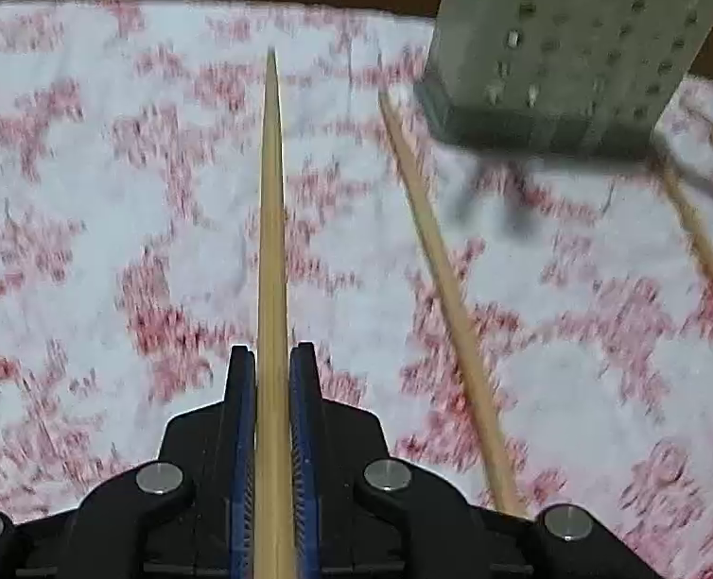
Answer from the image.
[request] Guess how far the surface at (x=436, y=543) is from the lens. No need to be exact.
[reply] About 7 cm from the camera.
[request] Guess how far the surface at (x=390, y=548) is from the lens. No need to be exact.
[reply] About 7 cm from the camera.
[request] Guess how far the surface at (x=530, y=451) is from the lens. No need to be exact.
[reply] About 18 cm from the camera.
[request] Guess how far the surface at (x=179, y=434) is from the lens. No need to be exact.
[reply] About 9 cm from the camera.
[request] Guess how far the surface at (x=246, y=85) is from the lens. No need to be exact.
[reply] About 27 cm from the camera.
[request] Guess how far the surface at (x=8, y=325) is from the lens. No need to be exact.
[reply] About 17 cm from the camera.
